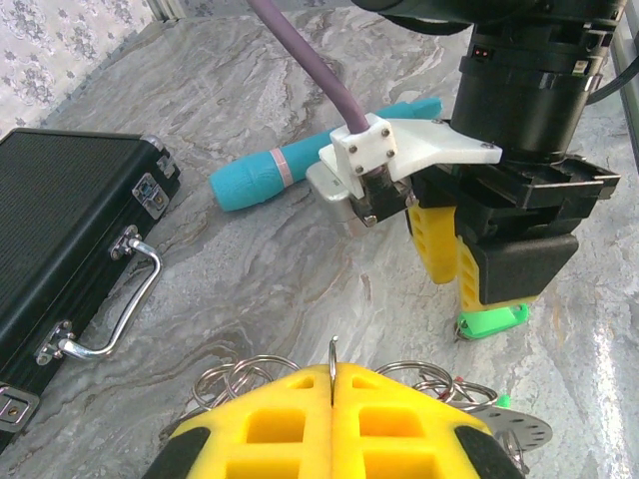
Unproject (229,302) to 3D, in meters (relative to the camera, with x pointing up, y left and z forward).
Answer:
(-0.051, 0.077, 0.319)

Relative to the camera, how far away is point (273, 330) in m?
0.296

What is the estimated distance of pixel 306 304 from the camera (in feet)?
0.996

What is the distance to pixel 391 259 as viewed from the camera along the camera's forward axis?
12.30 inches

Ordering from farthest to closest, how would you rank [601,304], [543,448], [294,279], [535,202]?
[294,279] → [601,304] → [543,448] → [535,202]

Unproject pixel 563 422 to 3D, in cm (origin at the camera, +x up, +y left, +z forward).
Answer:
(-10.6, -13.9, 22.5)

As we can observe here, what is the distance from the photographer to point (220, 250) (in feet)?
1.158

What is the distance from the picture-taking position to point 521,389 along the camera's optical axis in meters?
0.239

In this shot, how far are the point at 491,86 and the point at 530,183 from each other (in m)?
0.046

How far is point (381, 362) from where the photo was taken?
0.266 meters

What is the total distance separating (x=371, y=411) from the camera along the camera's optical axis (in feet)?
0.232

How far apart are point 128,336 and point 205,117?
28.8 centimetres

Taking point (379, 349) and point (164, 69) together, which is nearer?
point (379, 349)

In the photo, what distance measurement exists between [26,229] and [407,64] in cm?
42.8

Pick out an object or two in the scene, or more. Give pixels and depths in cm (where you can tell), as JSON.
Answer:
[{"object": "metal handle", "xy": [136, 303], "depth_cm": 32.7}, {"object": "keyring", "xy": [238, 377]}]

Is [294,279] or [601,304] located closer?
[601,304]

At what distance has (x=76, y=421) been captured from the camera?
0.933ft

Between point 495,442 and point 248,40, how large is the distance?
64.0 cm
